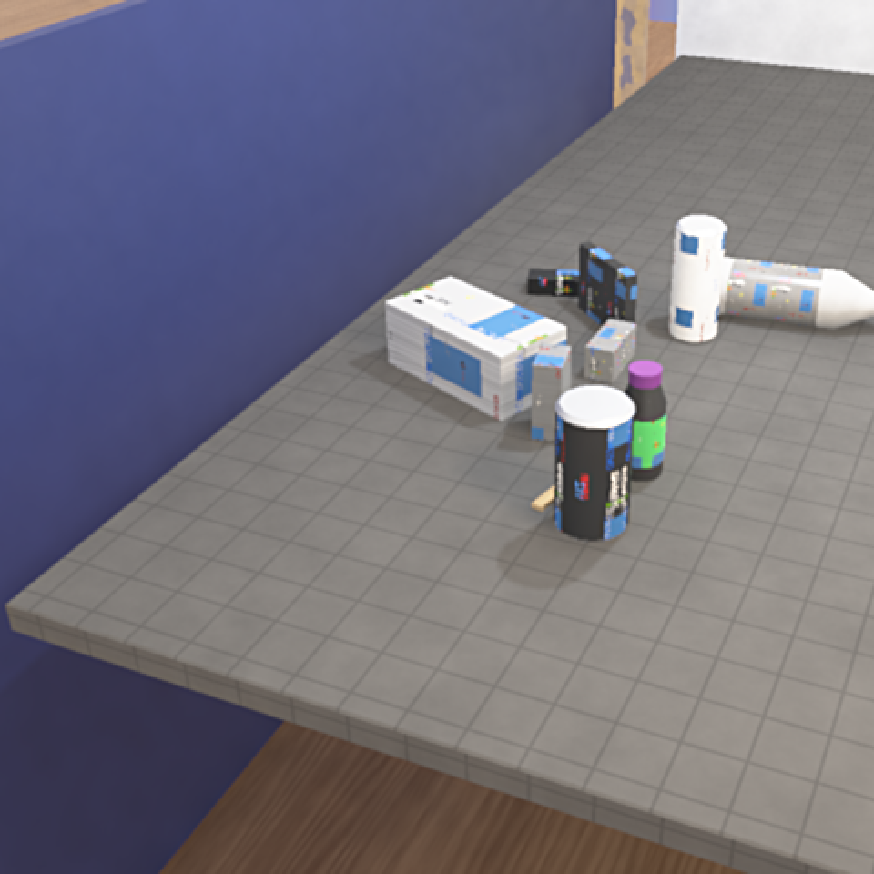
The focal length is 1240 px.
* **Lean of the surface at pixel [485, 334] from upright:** 90 deg
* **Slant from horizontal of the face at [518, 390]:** 90 deg
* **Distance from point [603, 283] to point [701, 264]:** 11.9 cm
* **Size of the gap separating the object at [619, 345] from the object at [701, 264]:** 5.8 cm
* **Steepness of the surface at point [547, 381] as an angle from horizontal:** 90 deg
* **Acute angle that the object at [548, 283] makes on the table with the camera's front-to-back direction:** 78 deg
